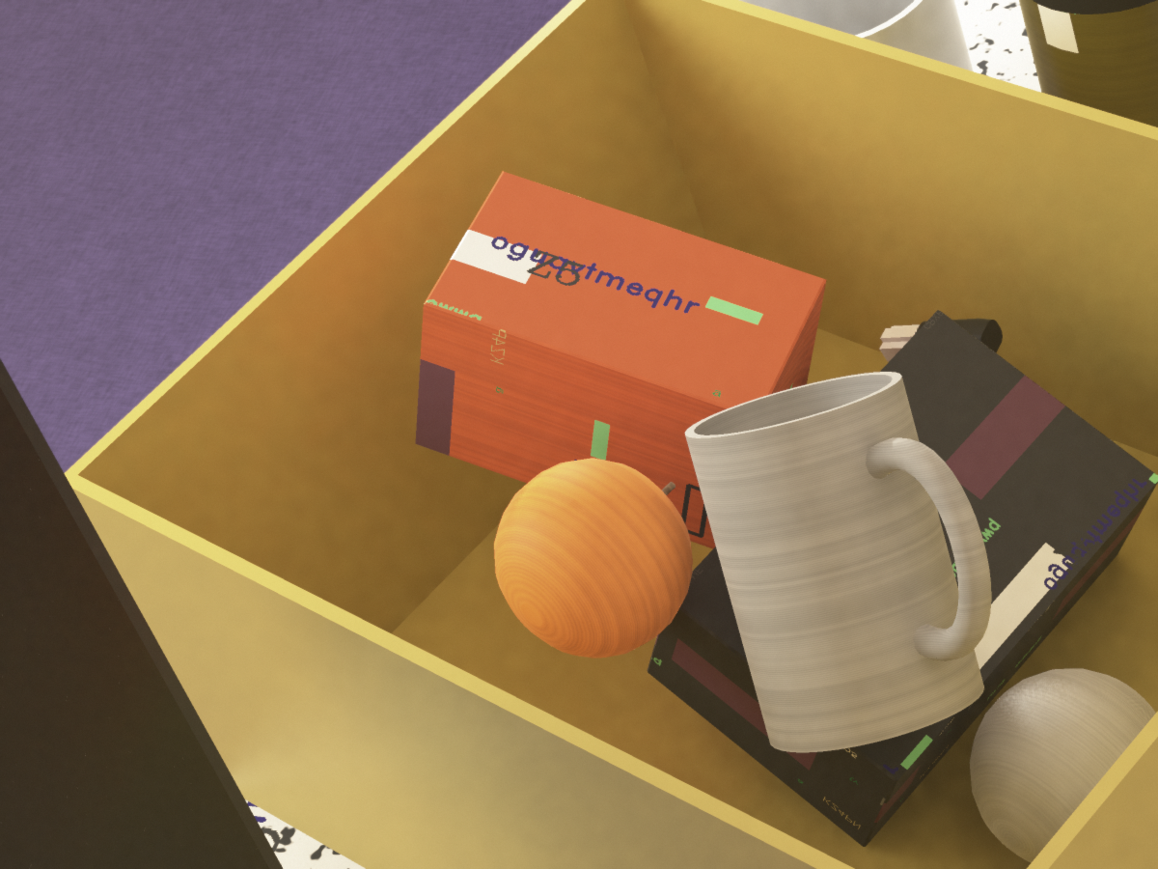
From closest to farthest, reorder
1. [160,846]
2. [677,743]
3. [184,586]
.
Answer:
1. [160,846]
2. [184,586]
3. [677,743]

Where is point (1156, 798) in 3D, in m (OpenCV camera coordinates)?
(0.163, 0.103, 0.948)

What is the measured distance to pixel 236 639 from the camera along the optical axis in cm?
114.1

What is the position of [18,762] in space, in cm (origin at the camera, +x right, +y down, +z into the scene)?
(-15.1, 8.8, 90.8)

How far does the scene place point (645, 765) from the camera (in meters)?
0.984

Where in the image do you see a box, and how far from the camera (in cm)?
[601,340], 113.6 cm

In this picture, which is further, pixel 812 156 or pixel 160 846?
pixel 812 156

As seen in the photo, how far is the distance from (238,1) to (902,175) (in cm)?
199.0

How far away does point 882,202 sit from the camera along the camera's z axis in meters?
1.255

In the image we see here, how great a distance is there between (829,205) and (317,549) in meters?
0.234

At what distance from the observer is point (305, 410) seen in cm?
122.4

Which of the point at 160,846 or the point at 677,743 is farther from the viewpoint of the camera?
the point at 677,743

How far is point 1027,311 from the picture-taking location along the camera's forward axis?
4.065 ft

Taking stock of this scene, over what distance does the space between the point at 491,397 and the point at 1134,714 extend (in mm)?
245

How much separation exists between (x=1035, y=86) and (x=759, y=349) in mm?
336

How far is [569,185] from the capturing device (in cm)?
129.1

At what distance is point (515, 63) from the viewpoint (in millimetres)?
1249

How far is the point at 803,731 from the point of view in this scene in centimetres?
105.3
